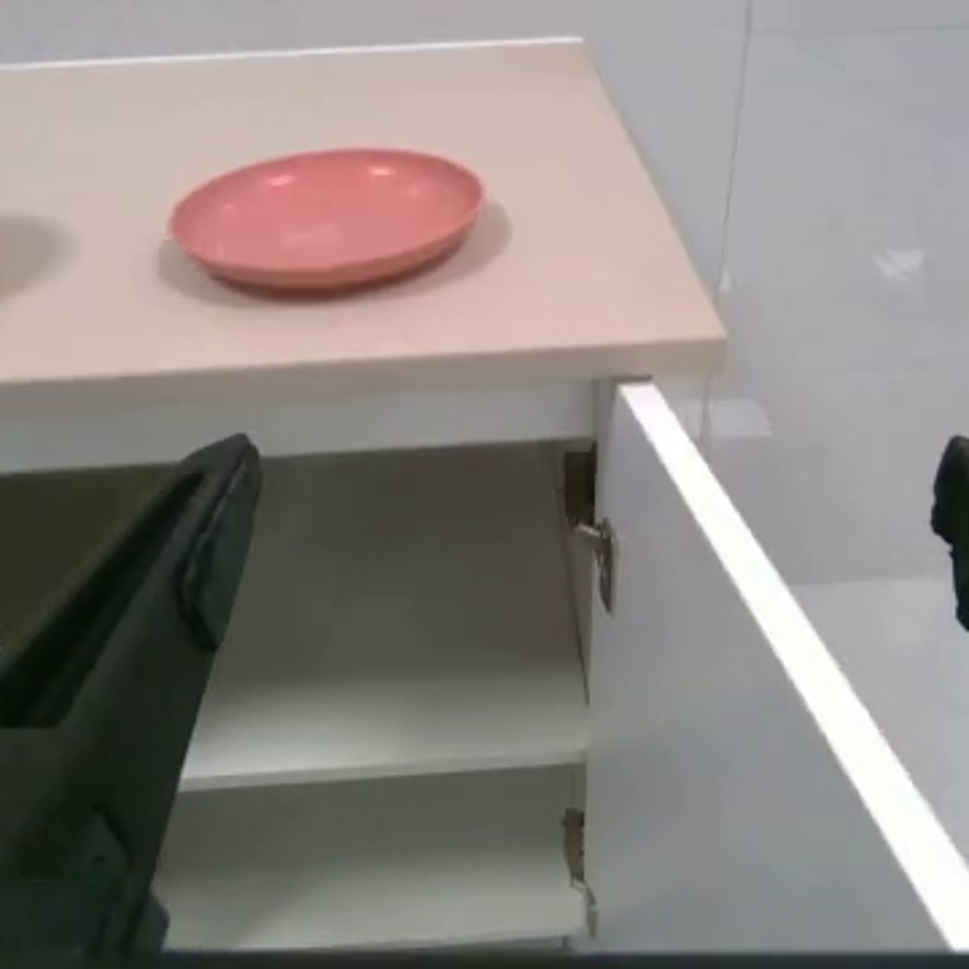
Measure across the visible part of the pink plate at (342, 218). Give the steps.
True size ≈ 16.0 cm
Edge pixels: (174, 234), (479, 206)
Size in pixels = √((479 − 174)² + (234 − 206)²) = 306 px
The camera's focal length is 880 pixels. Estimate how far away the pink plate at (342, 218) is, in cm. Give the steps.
Depth = focal length × true size / size in pixels = 880 × 16.0 / 306 = 46.0 cm
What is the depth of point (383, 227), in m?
0.486
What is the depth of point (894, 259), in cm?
103.5
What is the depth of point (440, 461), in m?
0.875
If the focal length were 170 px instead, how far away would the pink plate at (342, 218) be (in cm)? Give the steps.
Depth = focal length × true size / size in pixels = 170 × 16.0 / 306 = 8.9 cm
